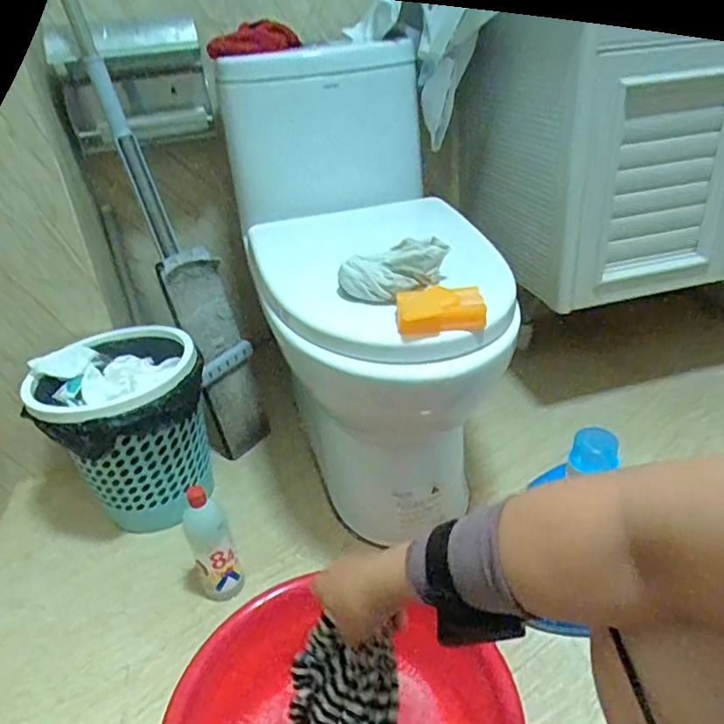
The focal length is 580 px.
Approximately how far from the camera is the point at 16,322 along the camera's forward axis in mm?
997

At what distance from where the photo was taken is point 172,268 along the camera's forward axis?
100.0 cm

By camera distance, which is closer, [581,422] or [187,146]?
[187,146]

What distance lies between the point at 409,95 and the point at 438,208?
223 millimetres

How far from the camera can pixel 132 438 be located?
2.889ft

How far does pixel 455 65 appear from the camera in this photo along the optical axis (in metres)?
0.967

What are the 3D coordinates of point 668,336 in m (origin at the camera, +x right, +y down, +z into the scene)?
(0.632, -0.053, 1.200)

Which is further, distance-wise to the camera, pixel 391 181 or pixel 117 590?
pixel 391 181

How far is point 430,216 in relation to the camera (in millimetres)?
1008

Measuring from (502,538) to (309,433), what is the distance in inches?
31.31

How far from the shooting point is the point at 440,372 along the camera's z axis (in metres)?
0.663

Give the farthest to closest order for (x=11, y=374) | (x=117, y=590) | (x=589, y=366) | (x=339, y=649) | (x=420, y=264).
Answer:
(x=589, y=366)
(x=11, y=374)
(x=117, y=590)
(x=420, y=264)
(x=339, y=649)

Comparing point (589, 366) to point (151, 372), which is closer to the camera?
point (151, 372)

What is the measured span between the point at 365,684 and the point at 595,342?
877mm

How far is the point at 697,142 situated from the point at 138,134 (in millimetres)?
938

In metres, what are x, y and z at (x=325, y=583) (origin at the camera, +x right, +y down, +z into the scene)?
(-0.033, 0.200, 0.524)

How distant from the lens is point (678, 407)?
1.137 metres

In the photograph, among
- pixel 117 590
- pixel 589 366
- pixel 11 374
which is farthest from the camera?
pixel 589 366

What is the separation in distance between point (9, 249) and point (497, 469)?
922 mm

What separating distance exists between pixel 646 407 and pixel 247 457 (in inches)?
31.35

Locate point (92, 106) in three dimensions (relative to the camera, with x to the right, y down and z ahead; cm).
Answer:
(-46.7, -44.3, 100.6)

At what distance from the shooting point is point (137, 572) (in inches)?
36.40

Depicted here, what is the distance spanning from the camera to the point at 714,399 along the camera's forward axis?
3.711ft
